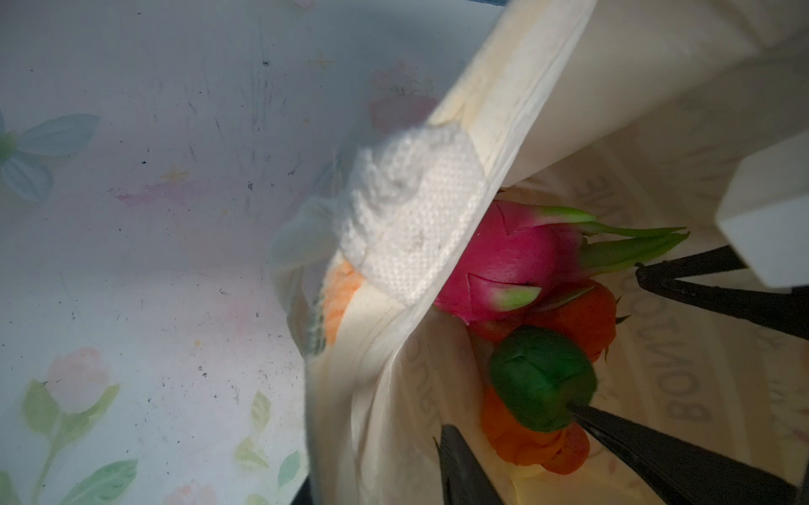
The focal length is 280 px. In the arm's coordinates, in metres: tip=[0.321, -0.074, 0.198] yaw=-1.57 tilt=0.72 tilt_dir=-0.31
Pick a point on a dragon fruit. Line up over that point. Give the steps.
Dragon fruit: at (529, 251)
Where the gripper would land: (339, 373)
Offset right in the picture ≈ 0.087 m
Offset up in the picture ≈ 0.075 m
Picture right, in the arm's axes = (cos(yaw), sin(yaw)) = (cos(-1.57), sin(-1.57)) = (0.001, -1.000)
Picture up, in the arm's axes = (-sin(yaw), cos(yaw)) = (1.000, 0.001)
Move = offset right × picture right + offset up × picture up = 0.087 × (0.001, -1.000) + 0.075 × (1.000, 0.001) = (0.075, -0.087) m
New position = tip + move = (0.321, -0.074) + (0.075, -0.087) = (0.396, -0.161) m
Length of the move = √(0.075² + (-0.087)²) = 0.115 m
Lined up already (within 0.02 m)? 0.115 ≥ 0.02, so no
